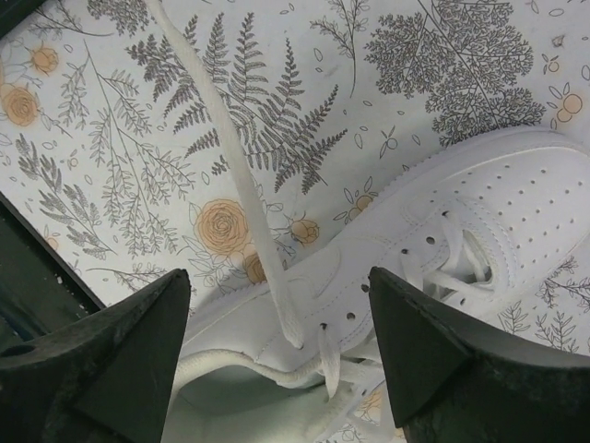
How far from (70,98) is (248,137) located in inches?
5.26

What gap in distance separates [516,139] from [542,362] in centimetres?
17.5

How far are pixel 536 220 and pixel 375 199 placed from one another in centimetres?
8.4

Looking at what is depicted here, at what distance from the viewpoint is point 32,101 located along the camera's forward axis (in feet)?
0.925

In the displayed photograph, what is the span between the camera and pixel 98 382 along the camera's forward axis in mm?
75

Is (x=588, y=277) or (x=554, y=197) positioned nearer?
(x=554, y=197)

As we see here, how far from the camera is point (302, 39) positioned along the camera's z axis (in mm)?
253

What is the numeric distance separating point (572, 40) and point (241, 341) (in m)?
0.249

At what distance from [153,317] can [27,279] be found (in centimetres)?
26.3

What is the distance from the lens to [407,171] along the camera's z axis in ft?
0.812

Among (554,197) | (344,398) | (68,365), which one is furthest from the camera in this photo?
(554,197)

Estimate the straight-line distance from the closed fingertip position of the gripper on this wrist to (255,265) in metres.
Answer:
0.132

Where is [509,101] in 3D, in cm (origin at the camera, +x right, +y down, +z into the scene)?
(12.9, -7.2, 24.4)

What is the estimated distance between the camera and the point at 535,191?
19.4 centimetres

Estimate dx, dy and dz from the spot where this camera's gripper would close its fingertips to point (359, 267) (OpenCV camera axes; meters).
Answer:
(0.037, 0.002, 0.043)

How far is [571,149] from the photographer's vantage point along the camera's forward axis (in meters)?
0.197

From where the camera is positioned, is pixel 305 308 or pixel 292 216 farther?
pixel 292 216

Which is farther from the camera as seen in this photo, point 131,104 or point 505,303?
point 131,104

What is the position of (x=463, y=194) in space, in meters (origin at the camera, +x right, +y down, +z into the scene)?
(0.081, -0.013, 0.196)

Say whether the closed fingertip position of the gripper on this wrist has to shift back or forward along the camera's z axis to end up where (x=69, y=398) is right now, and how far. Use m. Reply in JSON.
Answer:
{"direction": "back", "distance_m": 0.084}

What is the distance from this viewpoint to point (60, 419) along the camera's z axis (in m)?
0.062

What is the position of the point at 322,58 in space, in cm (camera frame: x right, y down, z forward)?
(1.7, -10.3, 25.3)

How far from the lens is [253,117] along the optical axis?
264mm

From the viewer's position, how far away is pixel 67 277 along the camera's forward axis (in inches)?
11.94

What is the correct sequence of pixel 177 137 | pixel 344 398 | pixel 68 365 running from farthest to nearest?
pixel 177 137
pixel 344 398
pixel 68 365

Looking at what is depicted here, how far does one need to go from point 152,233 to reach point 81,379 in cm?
22.8

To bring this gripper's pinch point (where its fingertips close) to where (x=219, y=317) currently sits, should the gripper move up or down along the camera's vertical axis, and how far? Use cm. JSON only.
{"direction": "down", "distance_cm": 3.0}
